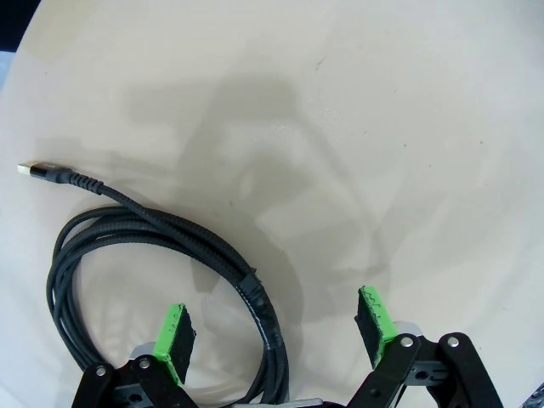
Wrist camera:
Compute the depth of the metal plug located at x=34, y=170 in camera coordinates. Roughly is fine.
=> The metal plug located at x=34, y=170 has a depth from the camera of 125mm.
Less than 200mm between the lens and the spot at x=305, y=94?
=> Yes
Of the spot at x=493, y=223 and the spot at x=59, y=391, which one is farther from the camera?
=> Comparing how far the spot at x=59, y=391 and the spot at x=493, y=223 are from the camera, the farther is the spot at x=59, y=391.
